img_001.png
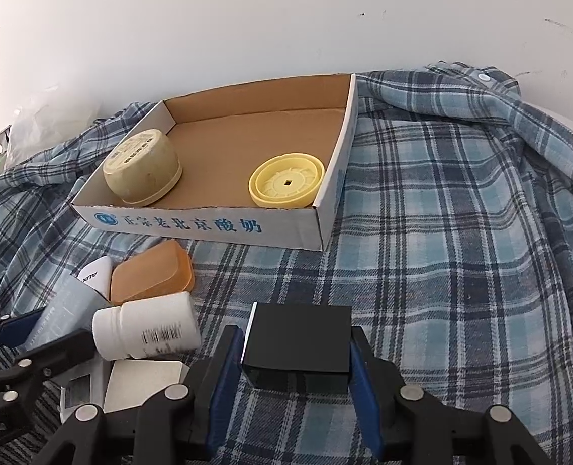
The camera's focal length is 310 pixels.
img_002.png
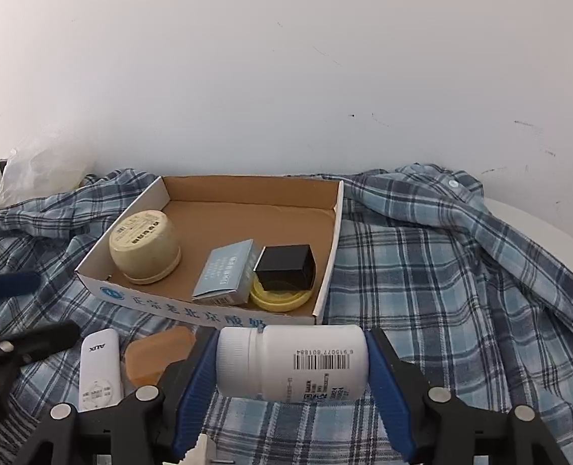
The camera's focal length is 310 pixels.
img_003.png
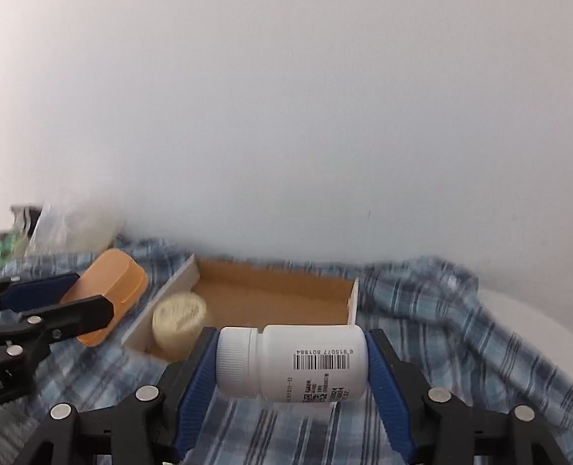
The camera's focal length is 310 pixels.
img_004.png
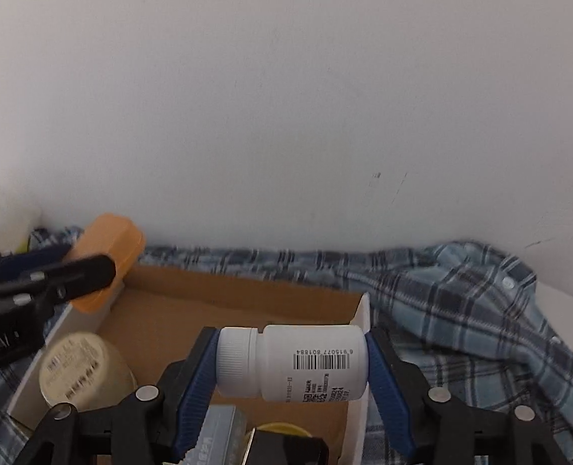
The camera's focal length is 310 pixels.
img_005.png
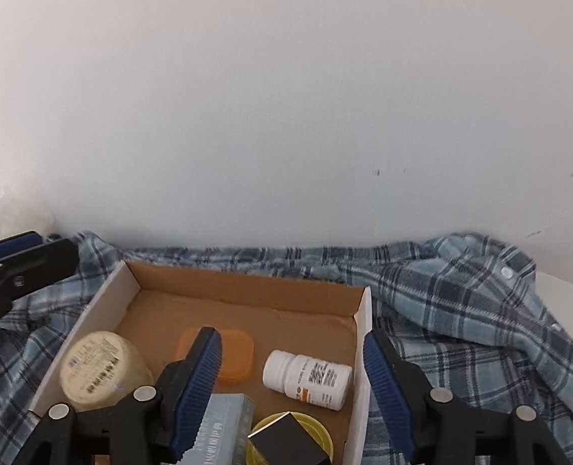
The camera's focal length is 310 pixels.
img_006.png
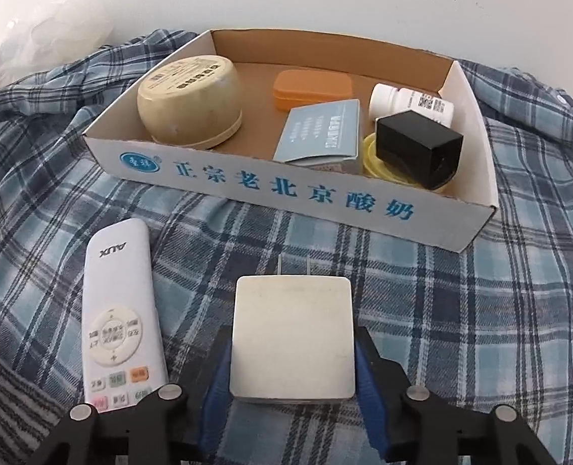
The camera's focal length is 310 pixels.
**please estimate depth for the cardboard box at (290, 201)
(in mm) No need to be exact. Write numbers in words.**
One hundred fifty-six millimetres.

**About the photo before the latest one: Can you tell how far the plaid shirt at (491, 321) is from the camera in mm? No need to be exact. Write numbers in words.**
One hundred eighty-four millimetres.

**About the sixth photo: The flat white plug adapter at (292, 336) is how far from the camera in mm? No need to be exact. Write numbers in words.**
One hundred seven millimetres.

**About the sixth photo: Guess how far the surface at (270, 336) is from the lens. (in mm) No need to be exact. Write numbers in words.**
One hundred seven millimetres.

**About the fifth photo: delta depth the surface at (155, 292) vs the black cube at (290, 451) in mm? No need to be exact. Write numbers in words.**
One hundred fifty-seven millimetres.

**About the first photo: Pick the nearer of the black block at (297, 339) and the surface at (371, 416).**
The surface at (371, 416).

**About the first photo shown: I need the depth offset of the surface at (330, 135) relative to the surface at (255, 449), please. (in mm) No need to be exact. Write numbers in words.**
One hundred fifty-one millimetres.

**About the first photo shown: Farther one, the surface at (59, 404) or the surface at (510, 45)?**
The surface at (510, 45).

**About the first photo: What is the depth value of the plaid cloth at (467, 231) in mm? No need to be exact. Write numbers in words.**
One hundred seventy-four millimetres.

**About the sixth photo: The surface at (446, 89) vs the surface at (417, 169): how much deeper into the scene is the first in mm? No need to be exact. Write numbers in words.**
Seventy-seven millimetres.

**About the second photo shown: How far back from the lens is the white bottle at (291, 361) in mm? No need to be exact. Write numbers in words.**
One hundred one millimetres.

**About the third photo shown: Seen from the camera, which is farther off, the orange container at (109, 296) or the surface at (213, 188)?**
The surface at (213, 188).

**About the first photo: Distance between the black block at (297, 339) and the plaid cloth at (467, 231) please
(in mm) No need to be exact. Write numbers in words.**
One hundred thirty-five millimetres.

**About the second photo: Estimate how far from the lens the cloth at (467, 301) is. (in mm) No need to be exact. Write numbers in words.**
Two hundred twenty-five millimetres.

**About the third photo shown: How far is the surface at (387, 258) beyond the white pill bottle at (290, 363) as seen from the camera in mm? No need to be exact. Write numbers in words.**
Three hundred sixty-eight millimetres.

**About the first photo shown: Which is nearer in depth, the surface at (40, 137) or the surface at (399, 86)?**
The surface at (399, 86).

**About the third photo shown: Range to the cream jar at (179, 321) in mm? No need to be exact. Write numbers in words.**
Three hundred fourteen millimetres.

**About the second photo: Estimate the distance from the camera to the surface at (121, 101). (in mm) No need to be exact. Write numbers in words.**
Four hundred one millimetres.

